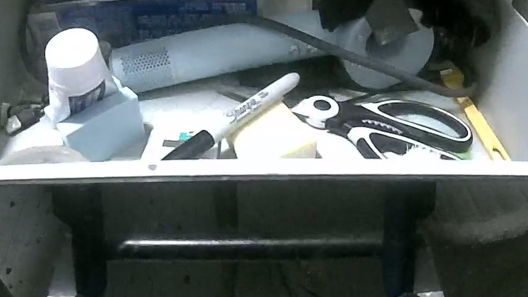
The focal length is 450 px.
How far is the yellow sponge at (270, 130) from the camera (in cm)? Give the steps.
True span ≈ 5.0 cm
Opposite edges: (237, 130), (315, 130)
Span in pixels = 315 − 237 = 78 px
Distance = focal length × true span / span in pixels = 450 × 5.0 / 78 = 28.8 cm
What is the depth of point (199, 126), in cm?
31.6
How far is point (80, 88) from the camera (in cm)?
24.4
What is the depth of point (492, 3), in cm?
27.5
